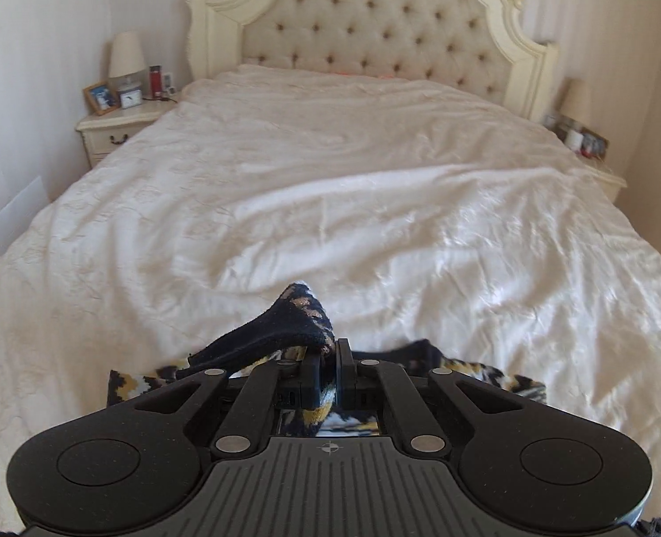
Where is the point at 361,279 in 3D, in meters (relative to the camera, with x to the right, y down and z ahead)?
(0.043, 0.016, 0.457)

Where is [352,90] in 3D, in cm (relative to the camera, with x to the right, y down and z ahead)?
(8.4, -67.6, 112.5)

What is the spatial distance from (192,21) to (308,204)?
1.42 m

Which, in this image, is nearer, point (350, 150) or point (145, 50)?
point (350, 150)

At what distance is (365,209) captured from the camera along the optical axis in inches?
23.79

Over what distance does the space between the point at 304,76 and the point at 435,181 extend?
0.84 m

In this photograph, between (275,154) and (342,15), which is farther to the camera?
(342,15)

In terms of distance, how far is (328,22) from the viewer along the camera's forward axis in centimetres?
122.7

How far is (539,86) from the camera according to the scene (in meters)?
1.34

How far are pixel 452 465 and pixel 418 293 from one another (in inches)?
16.31

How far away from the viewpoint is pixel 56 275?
1.262 ft

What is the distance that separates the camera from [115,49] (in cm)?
114.2

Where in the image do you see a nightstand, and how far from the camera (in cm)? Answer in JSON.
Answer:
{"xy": [117, 127], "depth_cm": 124.5}

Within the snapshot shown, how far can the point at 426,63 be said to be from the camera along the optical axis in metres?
1.33

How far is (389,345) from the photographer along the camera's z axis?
390 millimetres

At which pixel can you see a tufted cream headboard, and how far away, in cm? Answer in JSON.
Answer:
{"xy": [369, 25], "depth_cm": 122.9}

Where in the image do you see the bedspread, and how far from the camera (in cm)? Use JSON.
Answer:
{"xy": [333, 175], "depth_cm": 66.6}

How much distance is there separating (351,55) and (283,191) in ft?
3.78

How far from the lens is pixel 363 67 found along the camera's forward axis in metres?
1.37
